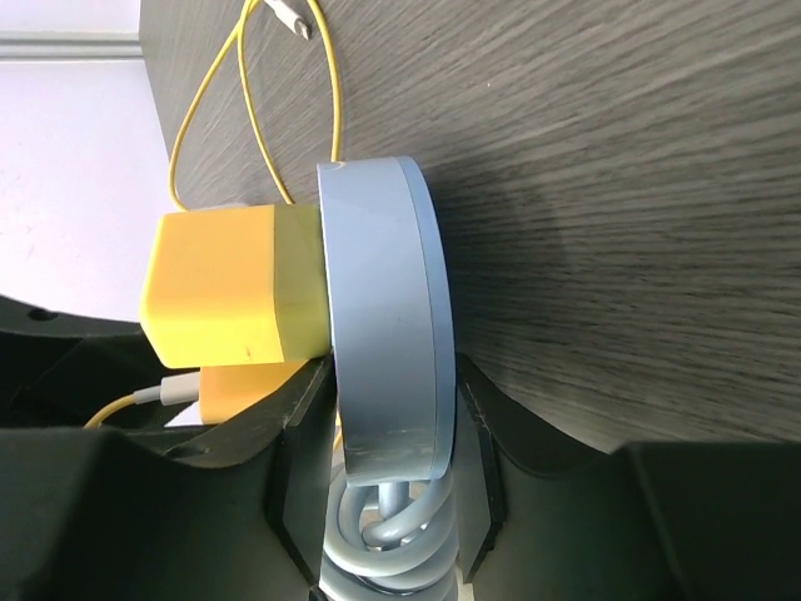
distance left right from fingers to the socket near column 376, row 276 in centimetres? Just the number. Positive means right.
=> -0.3
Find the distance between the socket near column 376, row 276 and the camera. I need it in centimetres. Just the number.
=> 11.3
